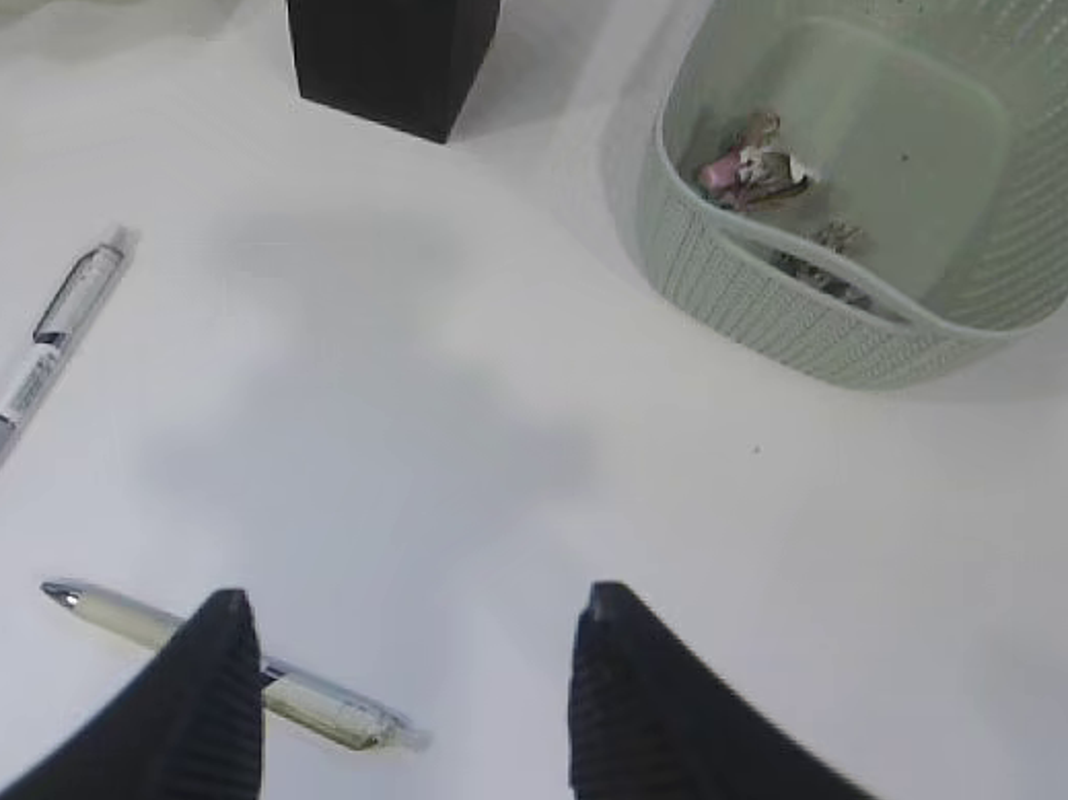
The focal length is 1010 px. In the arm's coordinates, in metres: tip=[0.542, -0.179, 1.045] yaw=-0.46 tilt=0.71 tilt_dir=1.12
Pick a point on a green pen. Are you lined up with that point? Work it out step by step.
Green pen: pixel (130, 620)
Spot straight below the gripper: (406, 669)
Gap right in the image ≈ -0.099 m
Gap up in the image ≈ 0.018 m
Image right, in the arm's axes = (cos(yaw), sin(yaw)) = (cos(-0.46), sin(-0.46)) = (0.896, -0.444)
Image up, in the arm's axes = (-sin(yaw), cos(yaw)) = (0.444, 0.896)
Move = gap right × image right + gap up × image up = -0.099 × (0.896, -0.444) + 0.018 × (0.444, 0.896) = (-0.081, 0.060) m
Target = tip + move = (0.542, -0.179) + (-0.081, 0.060) = (0.461, -0.119) m
Length of the move = √((-0.081)² + 0.060²) = 0.101 m
Lined up (within 0.02 m)? 0.101 ≥ 0.02, so no
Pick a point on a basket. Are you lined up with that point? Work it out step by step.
Basket: pixel (729, 291)
Spot straight below the gripper: (406, 669)
Gap right in the image ≈ 0.119 m
Gap up in the image ≈ 0.131 m
Image right, in the arm's axes = (cos(yaw), sin(yaw)) = (cos(-0.46), sin(-0.46)) = (0.896, -0.444)
Image up, in the arm's axes = (-sin(yaw), cos(yaw)) = (0.444, 0.896)
Move = gap right × image right + gap up × image up = 0.119 × (0.896, -0.444) + 0.131 × (0.444, 0.896) = (0.165, 0.065) m
Target = tip + move = (0.542, -0.179) + (0.165, 0.065) = (0.707, -0.114) m
Length of the move = √(0.165² + 0.065²) = 0.177 m
Lined up (within 0.02 m)? 0.177 ≥ 0.02, so no
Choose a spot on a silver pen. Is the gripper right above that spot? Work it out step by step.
Silver pen: pixel (23, 385)
Spot straight below the gripper: (406, 669)
Gap right in the image ≈ -0.148 m
Gap up in the image ≈ 0.110 m
Image right, in the arm's axes = (cos(yaw), sin(yaw)) = (cos(-0.46), sin(-0.46)) = (0.896, -0.444)
Image up, in the arm's axes = (-sin(yaw), cos(yaw)) = (0.444, 0.896)
Move = gap right × image right + gap up × image up = -0.148 × (0.896, -0.444) + 0.110 × (0.444, 0.896) = (-0.084, 0.164) m
Target = tip + move = (0.542, -0.179) + (-0.084, 0.164) = (0.458, -0.015) m
Length of the move = √((-0.084)² + 0.164²) = 0.184 m
Lined up (within 0.02 m)? 0.184 ≥ 0.02, so no
